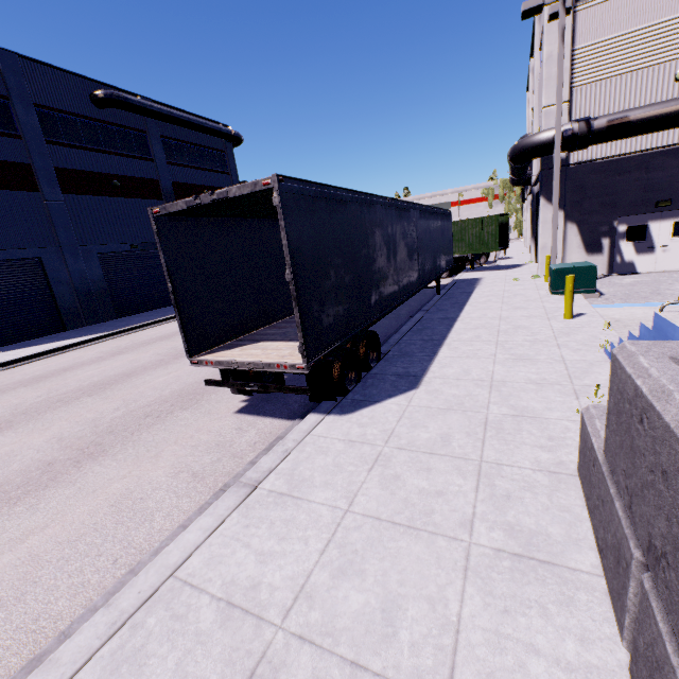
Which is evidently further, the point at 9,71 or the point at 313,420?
the point at 9,71

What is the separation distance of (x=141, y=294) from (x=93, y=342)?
30.5 feet

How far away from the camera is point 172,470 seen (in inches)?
209

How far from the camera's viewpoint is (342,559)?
3117 millimetres

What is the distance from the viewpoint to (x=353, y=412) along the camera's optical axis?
230 inches

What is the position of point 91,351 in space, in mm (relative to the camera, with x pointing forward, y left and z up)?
(14930, 10894, -537)

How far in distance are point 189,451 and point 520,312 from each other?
10114 mm

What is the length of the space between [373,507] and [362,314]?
13.9 feet

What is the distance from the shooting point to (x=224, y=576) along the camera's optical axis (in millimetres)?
3107

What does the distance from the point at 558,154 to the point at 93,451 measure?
16646mm

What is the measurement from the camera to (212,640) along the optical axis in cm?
259

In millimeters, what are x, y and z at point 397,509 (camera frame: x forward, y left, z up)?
(3605, -614, -1808)

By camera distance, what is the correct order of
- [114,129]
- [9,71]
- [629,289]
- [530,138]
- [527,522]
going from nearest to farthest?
[527,522], [629,289], [530,138], [9,71], [114,129]

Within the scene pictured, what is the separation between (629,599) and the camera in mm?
2117

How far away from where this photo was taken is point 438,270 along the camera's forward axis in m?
14.6

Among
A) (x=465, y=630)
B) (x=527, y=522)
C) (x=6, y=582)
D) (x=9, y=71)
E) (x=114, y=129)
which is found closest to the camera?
(x=465, y=630)

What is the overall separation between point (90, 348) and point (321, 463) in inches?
623

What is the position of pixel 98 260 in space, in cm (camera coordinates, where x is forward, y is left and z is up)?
(2206, 1569, 514)

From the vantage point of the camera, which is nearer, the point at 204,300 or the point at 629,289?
the point at 204,300

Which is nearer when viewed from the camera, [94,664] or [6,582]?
[94,664]

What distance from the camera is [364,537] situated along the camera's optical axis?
3322 millimetres

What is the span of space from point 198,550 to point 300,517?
1.05 m

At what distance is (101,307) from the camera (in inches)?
876
